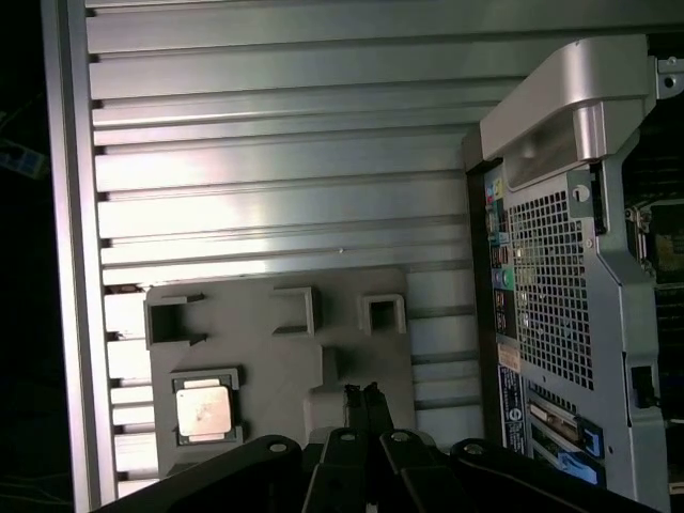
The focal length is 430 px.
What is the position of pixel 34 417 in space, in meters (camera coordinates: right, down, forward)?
(-0.846, 0.424, 1.161)

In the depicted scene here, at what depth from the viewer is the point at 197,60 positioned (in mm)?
361

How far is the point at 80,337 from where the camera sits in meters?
0.358

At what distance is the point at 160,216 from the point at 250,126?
0.108 metres

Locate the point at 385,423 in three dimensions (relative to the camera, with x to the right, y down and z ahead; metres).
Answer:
(0.014, 0.051, 0.134)

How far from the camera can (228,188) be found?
0.362 m

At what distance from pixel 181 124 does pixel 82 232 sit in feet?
0.408

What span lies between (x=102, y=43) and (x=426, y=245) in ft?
1.081

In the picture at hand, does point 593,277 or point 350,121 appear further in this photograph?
point 350,121

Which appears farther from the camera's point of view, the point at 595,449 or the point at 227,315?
the point at 227,315

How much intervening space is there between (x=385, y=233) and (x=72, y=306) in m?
0.273

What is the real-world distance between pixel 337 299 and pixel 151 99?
9.22 inches

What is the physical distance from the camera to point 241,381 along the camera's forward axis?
354 mm

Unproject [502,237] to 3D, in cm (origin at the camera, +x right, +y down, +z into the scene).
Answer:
(12.5, -2.0, 32.3)

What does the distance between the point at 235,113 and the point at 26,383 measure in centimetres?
120.6

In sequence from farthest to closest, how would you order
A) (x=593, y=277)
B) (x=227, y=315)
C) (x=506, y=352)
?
(x=227, y=315)
(x=506, y=352)
(x=593, y=277)

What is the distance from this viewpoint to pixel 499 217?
0.327 metres

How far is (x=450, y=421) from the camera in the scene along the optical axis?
1.193 ft

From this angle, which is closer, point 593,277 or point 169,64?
point 593,277

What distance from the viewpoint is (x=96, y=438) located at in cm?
35.7

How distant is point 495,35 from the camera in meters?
0.366

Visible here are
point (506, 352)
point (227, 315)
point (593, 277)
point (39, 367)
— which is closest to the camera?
point (593, 277)

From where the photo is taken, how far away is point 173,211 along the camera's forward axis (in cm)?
36.0
